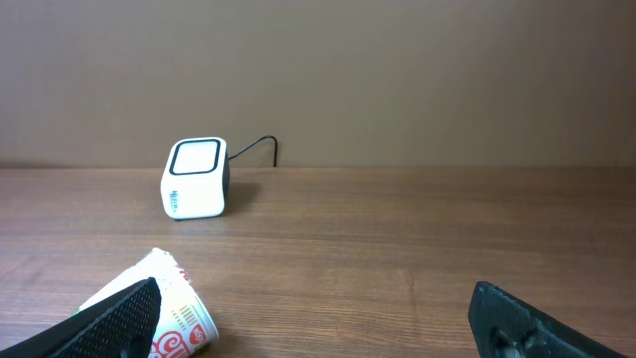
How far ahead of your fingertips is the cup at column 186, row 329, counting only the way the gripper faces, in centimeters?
9.9
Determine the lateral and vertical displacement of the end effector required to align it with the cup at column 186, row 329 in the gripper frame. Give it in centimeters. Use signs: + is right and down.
[-9.7, 13.2]
